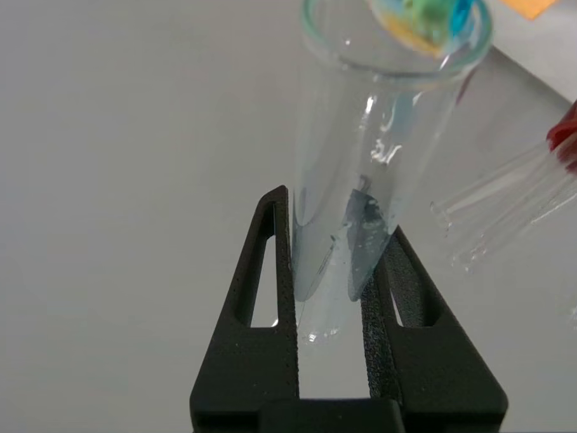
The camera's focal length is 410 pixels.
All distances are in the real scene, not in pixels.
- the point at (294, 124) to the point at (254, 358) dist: 31 cm
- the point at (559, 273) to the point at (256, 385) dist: 39 cm
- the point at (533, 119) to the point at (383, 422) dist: 38 cm
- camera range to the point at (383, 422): 6 cm
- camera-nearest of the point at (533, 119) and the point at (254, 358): the point at (254, 358)
